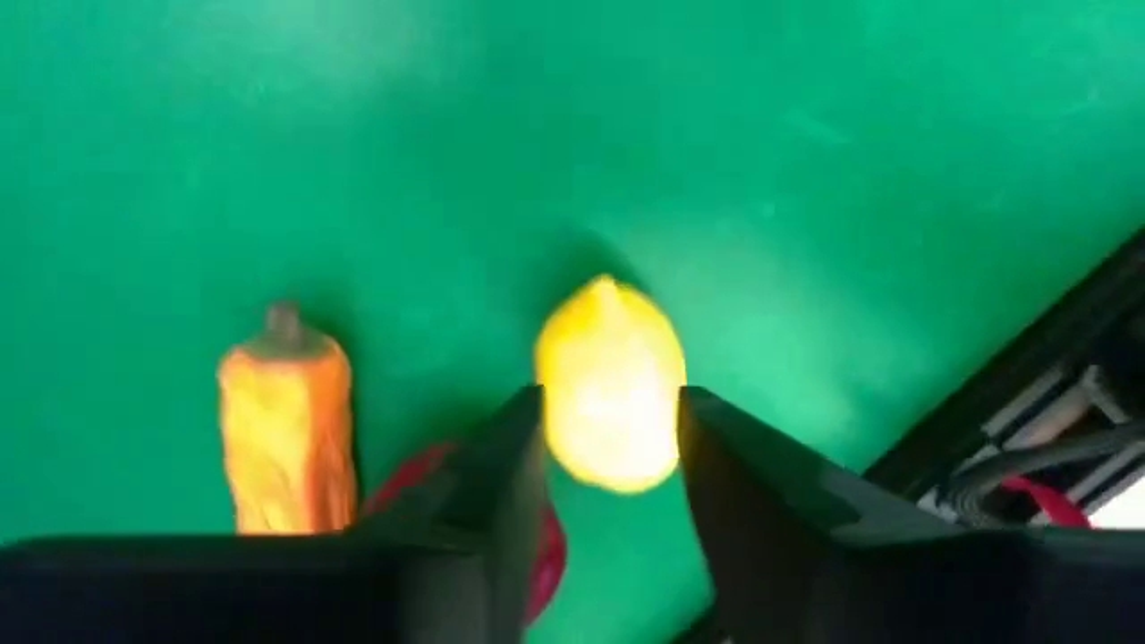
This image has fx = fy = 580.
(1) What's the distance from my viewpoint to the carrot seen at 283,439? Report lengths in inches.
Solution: 6.9 in
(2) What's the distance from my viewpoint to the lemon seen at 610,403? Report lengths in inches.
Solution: 6.4 in
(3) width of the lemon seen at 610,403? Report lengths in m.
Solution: 0.044 m
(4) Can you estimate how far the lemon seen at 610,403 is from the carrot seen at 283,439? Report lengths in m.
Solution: 0.099 m
